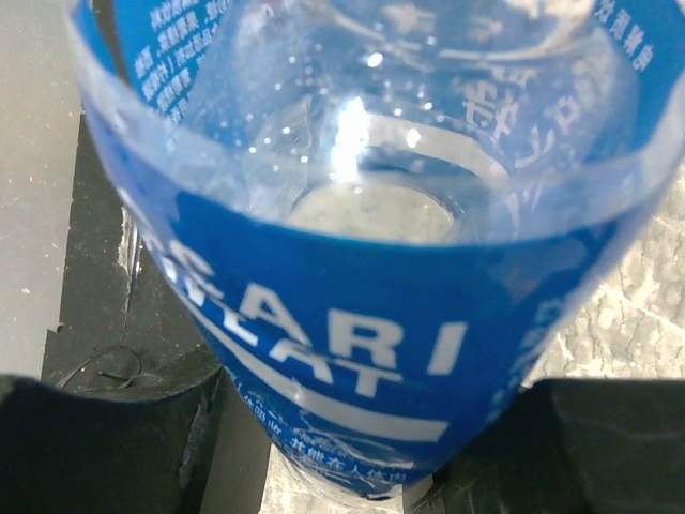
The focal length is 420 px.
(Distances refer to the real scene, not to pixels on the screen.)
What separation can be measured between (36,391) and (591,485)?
4.3cm

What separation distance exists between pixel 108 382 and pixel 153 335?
4.5 centimetres

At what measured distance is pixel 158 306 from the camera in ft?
0.861

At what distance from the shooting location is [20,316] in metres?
0.287

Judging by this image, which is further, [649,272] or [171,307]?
[171,307]

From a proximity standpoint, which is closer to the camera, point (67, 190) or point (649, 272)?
point (649, 272)

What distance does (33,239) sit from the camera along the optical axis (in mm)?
280

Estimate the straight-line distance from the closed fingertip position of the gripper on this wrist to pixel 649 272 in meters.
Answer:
0.159

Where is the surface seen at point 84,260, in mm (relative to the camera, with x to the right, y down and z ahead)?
(-174, 4, 272)

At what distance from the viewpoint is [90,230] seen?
26.9 cm

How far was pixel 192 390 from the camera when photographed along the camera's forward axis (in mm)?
68

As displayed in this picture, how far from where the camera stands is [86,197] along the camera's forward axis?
0.269 meters

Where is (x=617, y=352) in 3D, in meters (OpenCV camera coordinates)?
(0.132, 0.048, 0.206)

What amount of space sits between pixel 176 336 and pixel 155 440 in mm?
235

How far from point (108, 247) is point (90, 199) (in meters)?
0.034

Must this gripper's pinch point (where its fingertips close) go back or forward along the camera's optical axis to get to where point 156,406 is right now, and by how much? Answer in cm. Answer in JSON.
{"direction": "back", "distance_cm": 10.6}

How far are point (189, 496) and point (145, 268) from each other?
23.6 cm

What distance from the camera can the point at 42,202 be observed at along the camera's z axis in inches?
10.93

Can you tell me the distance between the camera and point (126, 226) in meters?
0.262

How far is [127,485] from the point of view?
4.0 cm

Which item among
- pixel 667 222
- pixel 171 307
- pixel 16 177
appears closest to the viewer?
pixel 667 222

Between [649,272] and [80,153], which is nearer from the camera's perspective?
[649,272]

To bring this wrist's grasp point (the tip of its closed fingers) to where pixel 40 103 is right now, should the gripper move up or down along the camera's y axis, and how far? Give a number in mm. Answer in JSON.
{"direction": "up", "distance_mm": 118}

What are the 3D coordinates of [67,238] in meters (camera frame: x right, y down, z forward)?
(-0.186, -0.011, 0.274)

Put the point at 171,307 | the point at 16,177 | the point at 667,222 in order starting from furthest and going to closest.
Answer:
the point at 16,177 → the point at 171,307 → the point at 667,222

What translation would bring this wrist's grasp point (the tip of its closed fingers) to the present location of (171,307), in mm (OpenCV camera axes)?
(-106, 14, 111)

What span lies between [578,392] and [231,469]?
2.13 inches
